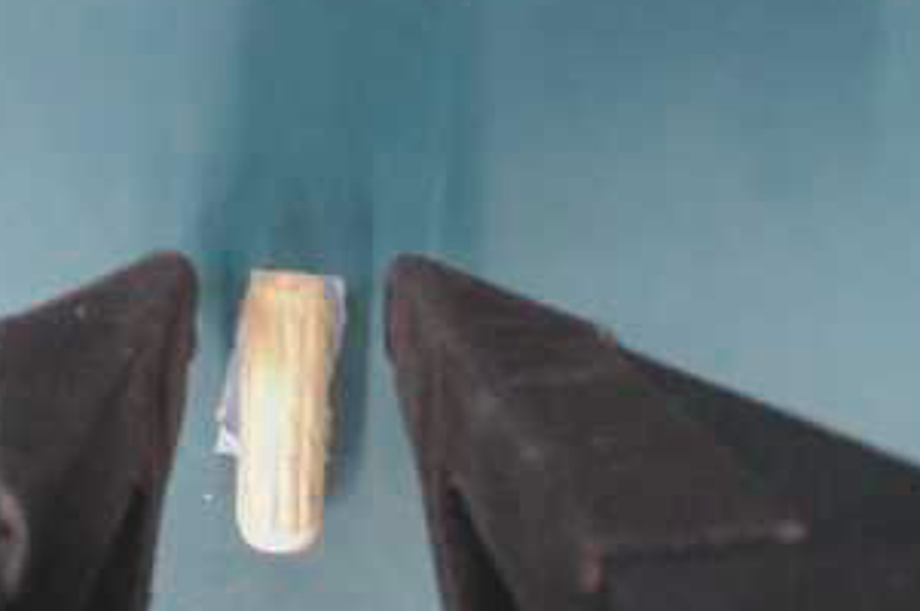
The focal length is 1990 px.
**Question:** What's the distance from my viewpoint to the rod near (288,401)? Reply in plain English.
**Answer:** Its depth is about 17.0 centimeters.

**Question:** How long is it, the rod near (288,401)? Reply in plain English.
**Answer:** It comes to about 2.4 centimeters.

